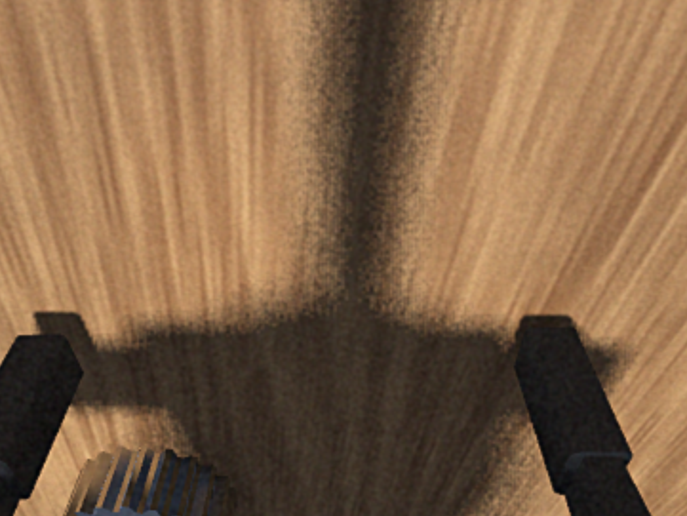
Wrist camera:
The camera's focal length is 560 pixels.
Between the gear located at (151, 515) and point (286, 82), what's the distance? Answer: 0.119 meters
So which is further, point (157, 195) or point (202, 410)? Answer: Point (202, 410)
Depth difference? point (465, 412) vs. point (286, 82). Answer: 0.051 meters
what is distance between point (202, 410) and point (233, 115) Answer: 0.084 meters
Which sits further from the lens, the gear located at (151, 515) or point (233, 115)? Answer: The gear located at (151, 515)
How far into the scene is point (324, 170), counting from the camera? Answer: 0.102 meters
